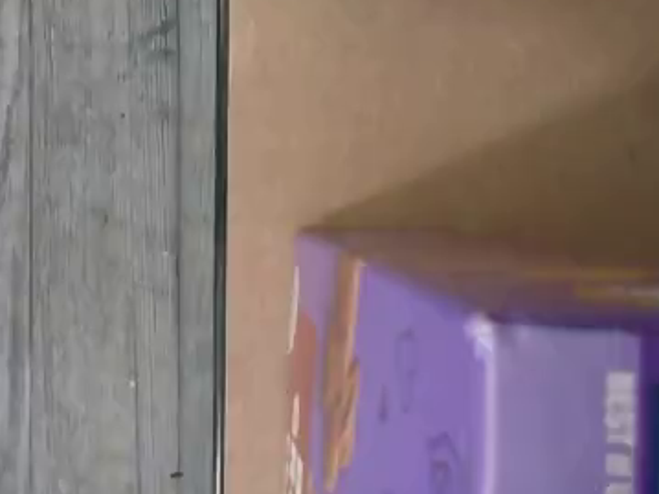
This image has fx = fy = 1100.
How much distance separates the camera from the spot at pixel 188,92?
355 millimetres.
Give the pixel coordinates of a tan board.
456,123
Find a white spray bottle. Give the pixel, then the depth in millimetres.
White spray bottle not visible.
